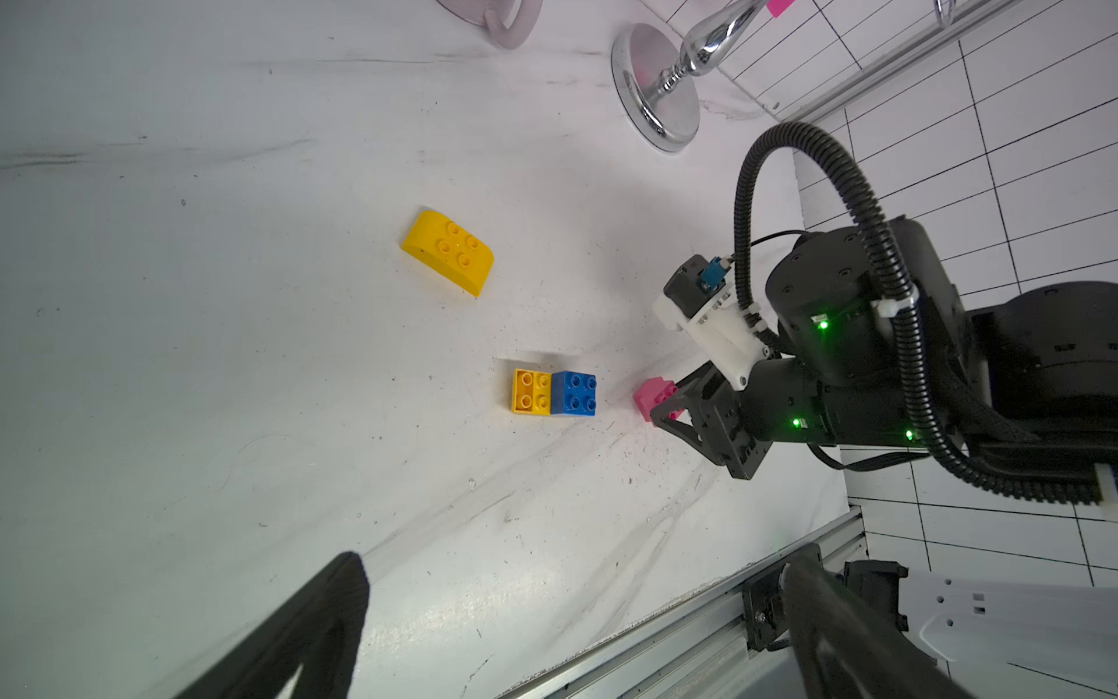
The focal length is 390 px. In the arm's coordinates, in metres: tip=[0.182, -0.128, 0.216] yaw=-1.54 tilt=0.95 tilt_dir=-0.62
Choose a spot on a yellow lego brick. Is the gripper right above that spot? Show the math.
Yellow lego brick: at (437, 241)
Spot straight below the gripper: (372, 500)
Gap right in the picture ≈ 0.019 m
Gap up in the picture ≈ 0.163 m
Picture right, in the arm's axes = (cos(yaw), sin(yaw)) = (cos(-1.54), sin(-1.54)) = (0.031, -1.000)
Picture up, in the arm's axes = (-sin(yaw), cos(yaw)) = (1.000, 0.031)
Move = gap right × picture right + gap up × picture up = 0.019 × (0.031, -1.000) + 0.163 × (1.000, 0.031) = (0.164, -0.014) m
Goal = tip + move = (0.182, -0.128) + (0.164, -0.014) = (0.346, -0.142) m
Length of the move = √(0.164² + (-0.014)²) = 0.165 m
Lined up (within 0.02 m)? 0.165 ≥ 0.02, so no
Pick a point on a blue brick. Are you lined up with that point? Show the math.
Blue brick: at (572, 387)
Spot straight below the gripper: (372, 500)
Gap right in the picture ≈ 0.125 m
Gap up in the picture ≈ 0.073 m
Picture right, in the arm's axes = (cos(yaw), sin(yaw)) = (cos(-1.54), sin(-1.54)) = (0.031, -1.000)
Picture up, in the arm's axes = (-sin(yaw), cos(yaw)) = (1.000, 0.031)
Move = gap right × picture right + gap up × picture up = 0.125 × (0.031, -1.000) + 0.073 × (1.000, 0.031) = (0.077, -0.123) m
Goal = tip + move = (0.182, -0.128) + (0.077, -0.123) = (0.259, -0.251) m
Length of the move = √(0.077² + (-0.123)²) = 0.145 m
Lined up (within 0.02 m)? 0.145 ≥ 0.02, so no
